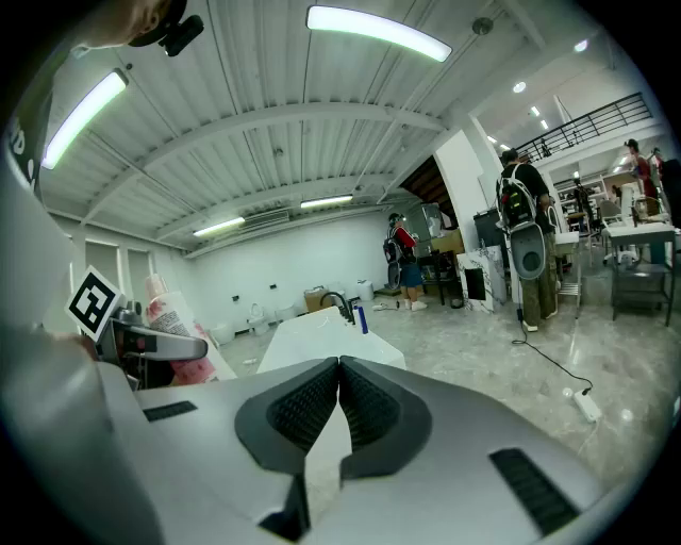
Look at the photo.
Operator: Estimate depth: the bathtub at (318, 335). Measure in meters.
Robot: 1.251m
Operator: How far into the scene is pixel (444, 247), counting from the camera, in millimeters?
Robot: 2702mm
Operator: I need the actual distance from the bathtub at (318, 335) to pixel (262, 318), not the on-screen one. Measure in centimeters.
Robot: 317.3cm
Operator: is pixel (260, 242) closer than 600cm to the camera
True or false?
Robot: true
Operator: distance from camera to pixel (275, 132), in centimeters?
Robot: 158.6cm
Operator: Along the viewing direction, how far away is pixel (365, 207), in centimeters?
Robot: 468.3cm
